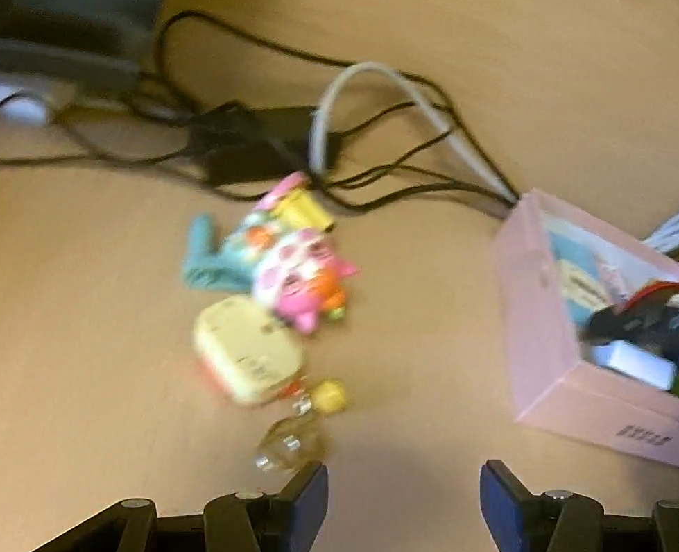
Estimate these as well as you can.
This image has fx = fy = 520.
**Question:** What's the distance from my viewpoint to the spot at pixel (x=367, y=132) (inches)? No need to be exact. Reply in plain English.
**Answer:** The spot at pixel (x=367, y=132) appears at a camera distance of 17 inches.

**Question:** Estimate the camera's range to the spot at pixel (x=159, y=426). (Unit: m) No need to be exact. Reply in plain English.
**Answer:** Looking through the camera, the spot at pixel (x=159, y=426) is about 0.23 meters away.

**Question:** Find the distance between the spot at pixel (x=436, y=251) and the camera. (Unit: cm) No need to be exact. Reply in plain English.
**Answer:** The camera is separated from the spot at pixel (x=436, y=251) by 40 centimeters.

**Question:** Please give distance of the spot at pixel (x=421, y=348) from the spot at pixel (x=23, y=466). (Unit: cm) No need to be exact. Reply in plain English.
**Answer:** From the spot at pixel (x=421, y=348) to the spot at pixel (x=23, y=466) it is 24 centimeters.

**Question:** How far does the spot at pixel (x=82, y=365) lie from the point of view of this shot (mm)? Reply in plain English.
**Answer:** The spot at pixel (x=82, y=365) sits 233 millimeters from the camera.

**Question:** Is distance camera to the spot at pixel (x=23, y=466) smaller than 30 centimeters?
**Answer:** Yes.

